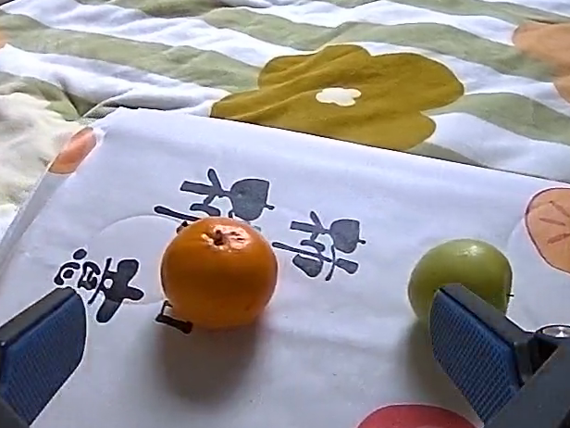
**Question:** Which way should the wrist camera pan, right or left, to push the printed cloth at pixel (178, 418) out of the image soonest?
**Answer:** Right.

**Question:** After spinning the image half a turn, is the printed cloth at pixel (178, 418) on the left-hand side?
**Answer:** No.

